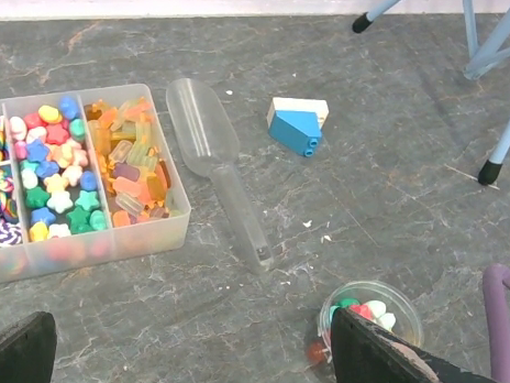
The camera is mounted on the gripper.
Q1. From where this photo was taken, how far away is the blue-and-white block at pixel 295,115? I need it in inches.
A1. 21.0in.

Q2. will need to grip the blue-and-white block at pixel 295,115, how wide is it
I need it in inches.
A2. 2.4in.

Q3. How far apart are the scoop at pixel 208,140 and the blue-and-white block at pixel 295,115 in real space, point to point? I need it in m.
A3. 0.105m.

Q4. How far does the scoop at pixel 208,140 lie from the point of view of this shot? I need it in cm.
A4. 51.3cm.

